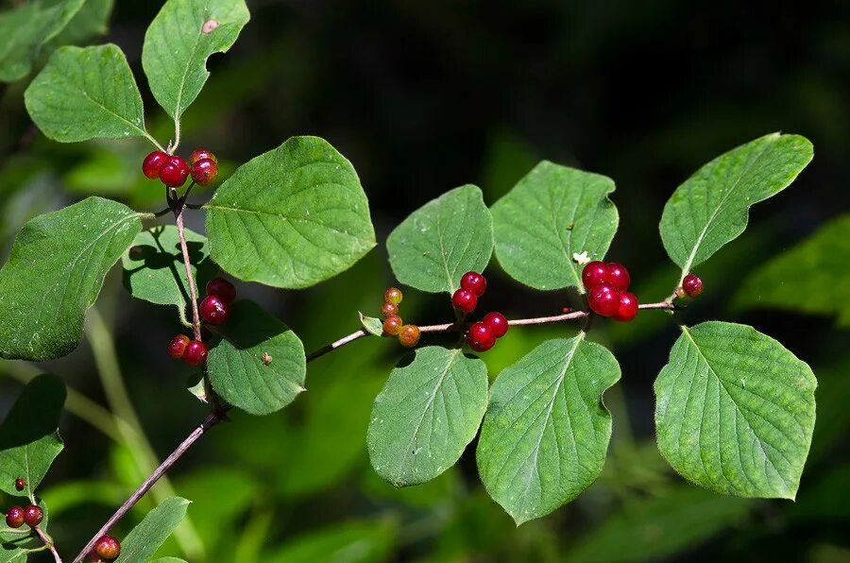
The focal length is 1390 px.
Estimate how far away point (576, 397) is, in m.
0.34
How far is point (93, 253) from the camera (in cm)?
33.3
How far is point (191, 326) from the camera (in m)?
0.34
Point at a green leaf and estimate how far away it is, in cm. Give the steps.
Pixel: (548, 427)
Edge pixels: (512, 516), (584, 334)
Span in the image = sqrt((584 - 512)^2 + (516 - 334)^2) = 196 px
Real span: about 4.7 cm
Distance = focal length * real span / span in the image = 1390 * 4.7 / 196 = 33.3 cm
